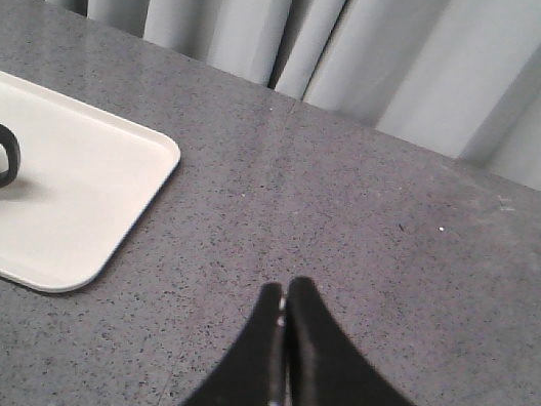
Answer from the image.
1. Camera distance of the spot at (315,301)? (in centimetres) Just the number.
10.1
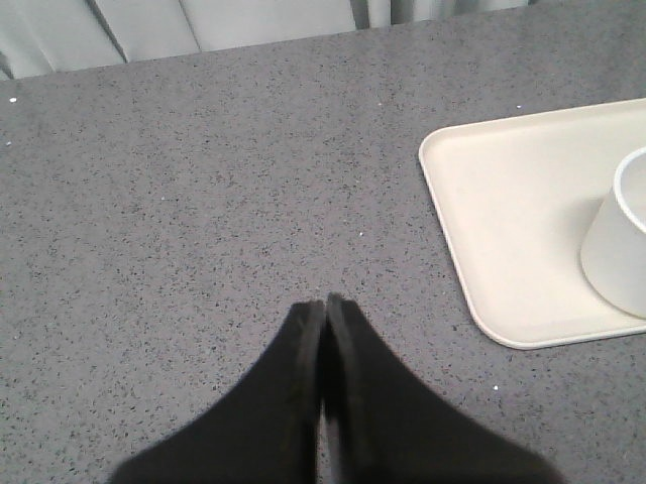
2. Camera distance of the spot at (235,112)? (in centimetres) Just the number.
52.9
